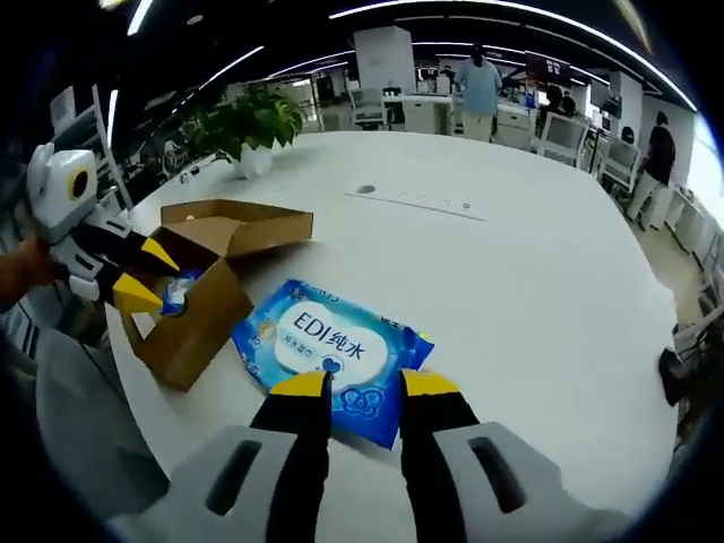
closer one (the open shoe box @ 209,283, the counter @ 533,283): The open shoe box.
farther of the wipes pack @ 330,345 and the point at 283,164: The point at 283,164.
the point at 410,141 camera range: 74.9 centimeters.
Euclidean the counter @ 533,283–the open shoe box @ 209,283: 39.6 centimeters.
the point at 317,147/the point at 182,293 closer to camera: The point at 182,293.
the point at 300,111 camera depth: 67.7 centimeters.
